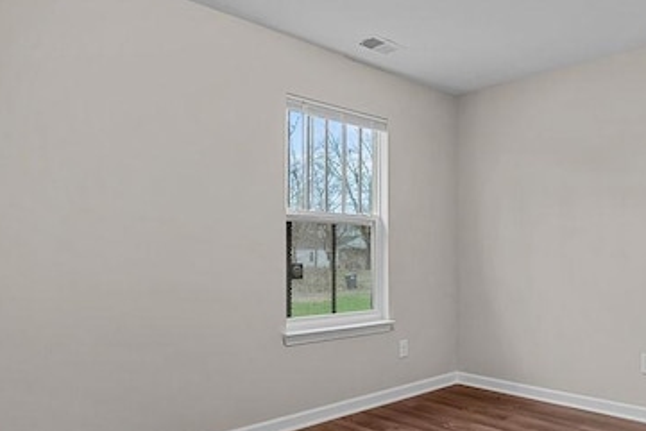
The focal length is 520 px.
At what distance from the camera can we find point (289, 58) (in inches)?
136

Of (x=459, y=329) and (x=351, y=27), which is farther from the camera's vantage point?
(x=459, y=329)

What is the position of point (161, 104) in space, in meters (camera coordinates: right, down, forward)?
(-0.79, -0.55, 2.95)

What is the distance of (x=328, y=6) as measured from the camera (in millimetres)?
3053

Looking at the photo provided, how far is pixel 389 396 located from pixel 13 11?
3022 millimetres

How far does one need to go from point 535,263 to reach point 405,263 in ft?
3.24

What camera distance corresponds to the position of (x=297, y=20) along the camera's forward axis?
3249 mm

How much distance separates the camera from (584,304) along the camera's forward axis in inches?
133

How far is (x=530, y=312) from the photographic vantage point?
12.2 ft

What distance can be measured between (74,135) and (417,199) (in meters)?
2.35

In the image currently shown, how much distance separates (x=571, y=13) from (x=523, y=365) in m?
2.42

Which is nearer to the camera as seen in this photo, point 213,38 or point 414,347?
point 213,38

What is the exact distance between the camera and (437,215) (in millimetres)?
4217

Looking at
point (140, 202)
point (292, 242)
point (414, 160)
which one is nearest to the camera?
point (140, 202)

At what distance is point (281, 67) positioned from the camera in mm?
3417

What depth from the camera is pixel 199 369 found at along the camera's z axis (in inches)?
115

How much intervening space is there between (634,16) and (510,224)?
1619mm

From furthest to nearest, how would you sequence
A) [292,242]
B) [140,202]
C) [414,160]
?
1. [414,160]
2. [292,242]
3. [140,202]

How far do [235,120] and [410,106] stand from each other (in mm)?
1522

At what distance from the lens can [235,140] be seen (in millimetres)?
3184

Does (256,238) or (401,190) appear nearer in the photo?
(256,238)

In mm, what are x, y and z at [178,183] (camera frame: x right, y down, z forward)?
(-735, -150, 2962)

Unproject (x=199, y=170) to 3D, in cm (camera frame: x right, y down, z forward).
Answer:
(-64, -22, 304)
